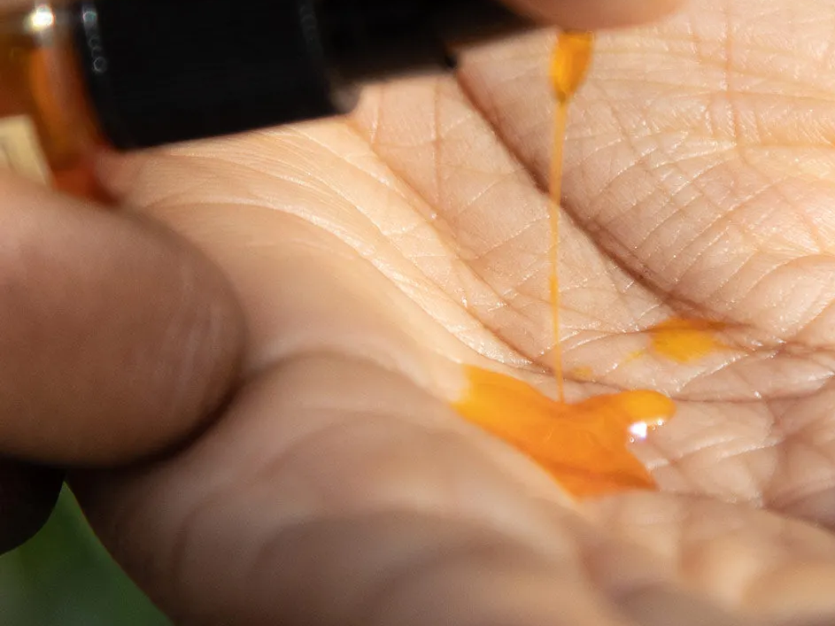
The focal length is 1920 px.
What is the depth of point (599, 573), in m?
0.179
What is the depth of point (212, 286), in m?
0.202
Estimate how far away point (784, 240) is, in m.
0.256
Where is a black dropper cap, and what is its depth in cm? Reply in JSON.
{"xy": [266, 46], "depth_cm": 17.1}
